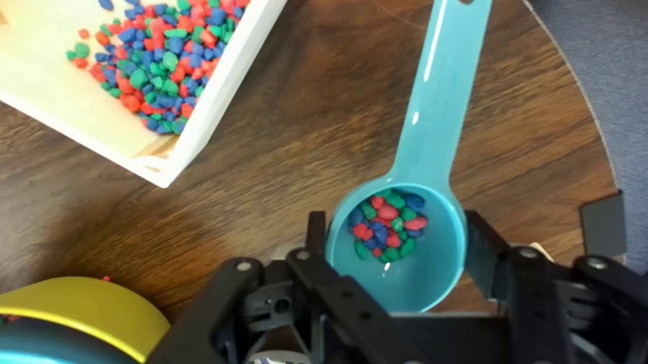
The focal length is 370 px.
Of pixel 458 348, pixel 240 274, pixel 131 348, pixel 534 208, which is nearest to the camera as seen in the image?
pixel 458 348

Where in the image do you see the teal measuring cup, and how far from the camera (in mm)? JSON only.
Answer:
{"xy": [430, 267], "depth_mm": 176}

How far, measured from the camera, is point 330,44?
0.657 ft

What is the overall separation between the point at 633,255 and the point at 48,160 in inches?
52.89

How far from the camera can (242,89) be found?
0.693 feet

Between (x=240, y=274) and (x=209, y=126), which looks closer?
(x=240, y=274)

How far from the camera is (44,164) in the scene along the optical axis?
0.768ft

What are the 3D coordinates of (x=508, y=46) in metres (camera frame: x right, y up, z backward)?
(0.098, 0.075, -0.200)

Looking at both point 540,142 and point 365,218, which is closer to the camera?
point 365,218

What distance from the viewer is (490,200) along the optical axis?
0.796ft

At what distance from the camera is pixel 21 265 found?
267mm

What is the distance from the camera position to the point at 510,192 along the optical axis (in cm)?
23.9

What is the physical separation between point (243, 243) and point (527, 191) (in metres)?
0.19

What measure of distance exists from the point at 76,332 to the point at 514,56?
0.942 feet

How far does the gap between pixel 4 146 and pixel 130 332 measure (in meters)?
0.14

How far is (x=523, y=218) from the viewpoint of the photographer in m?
0.25

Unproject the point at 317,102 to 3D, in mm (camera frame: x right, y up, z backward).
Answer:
(-6, 48, -214)

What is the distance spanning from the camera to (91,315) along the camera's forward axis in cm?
21.3
